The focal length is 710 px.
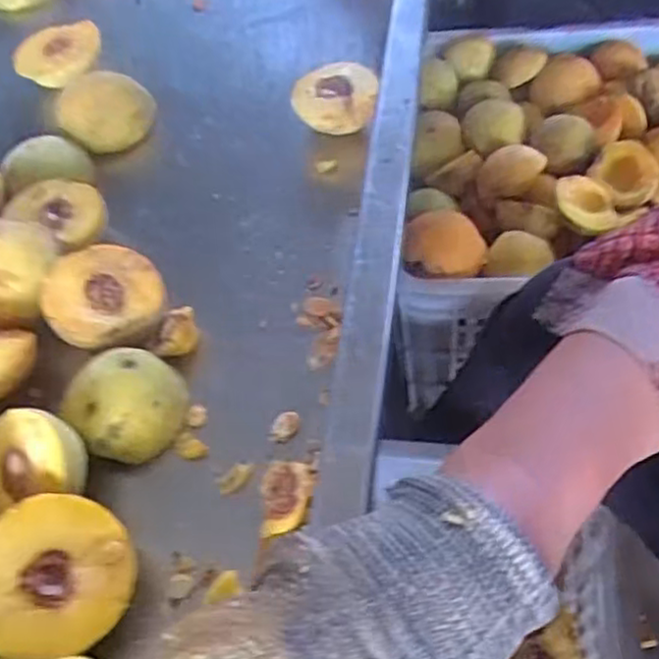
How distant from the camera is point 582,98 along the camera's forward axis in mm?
724

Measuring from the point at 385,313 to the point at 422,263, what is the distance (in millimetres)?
239

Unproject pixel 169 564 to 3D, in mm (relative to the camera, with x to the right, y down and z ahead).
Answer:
(-84, 123, 382)

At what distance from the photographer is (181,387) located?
1.396ft

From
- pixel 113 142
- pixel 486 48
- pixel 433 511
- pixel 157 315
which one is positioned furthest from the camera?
pixel 486 48

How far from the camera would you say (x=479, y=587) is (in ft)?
0.66

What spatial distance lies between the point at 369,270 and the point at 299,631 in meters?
0.24

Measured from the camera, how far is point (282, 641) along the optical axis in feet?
0.62

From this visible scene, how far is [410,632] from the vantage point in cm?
19.2

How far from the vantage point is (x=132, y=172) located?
1.791 feet

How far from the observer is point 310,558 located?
20.3cm

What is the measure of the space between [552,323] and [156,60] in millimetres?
428

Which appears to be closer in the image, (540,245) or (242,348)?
(242,348)

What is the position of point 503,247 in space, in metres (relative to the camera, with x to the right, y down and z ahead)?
(0.157, -0.075, 0.633)

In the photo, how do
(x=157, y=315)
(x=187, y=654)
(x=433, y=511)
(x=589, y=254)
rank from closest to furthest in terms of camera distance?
(x=187, y=654)
(x=433, y=511)
(x=589, y=254)
(x=157, y=315)

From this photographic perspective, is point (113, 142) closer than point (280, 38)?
Yes

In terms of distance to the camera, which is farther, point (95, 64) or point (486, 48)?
point (486, 48)

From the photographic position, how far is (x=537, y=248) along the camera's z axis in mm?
639

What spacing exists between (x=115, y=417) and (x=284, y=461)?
9.5cm

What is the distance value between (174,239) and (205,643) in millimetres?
349

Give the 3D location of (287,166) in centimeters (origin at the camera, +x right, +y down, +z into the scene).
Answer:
(-3.1, -12.2, 53.1)

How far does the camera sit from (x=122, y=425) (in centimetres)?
39.7

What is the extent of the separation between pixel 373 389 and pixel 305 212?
7.20 inches
